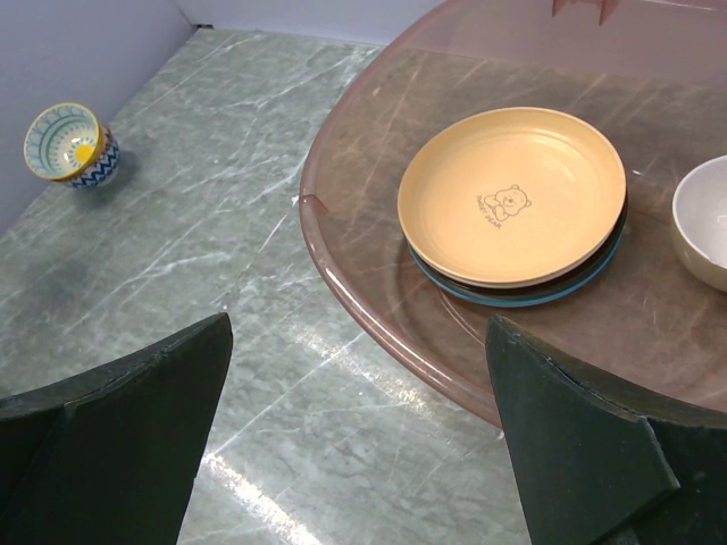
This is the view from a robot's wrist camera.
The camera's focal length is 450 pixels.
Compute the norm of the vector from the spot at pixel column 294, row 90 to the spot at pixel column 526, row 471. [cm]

68 centimetres or so.

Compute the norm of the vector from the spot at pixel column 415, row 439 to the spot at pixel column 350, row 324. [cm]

13 centimetres or so.

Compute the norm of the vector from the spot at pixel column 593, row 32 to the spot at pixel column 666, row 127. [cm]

15 centimetres or so.

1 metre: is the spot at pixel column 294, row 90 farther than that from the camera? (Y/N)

N

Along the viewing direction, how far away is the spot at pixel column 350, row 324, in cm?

About 46 centimetres from the camera.

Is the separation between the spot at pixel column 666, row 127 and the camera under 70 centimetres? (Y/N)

Y

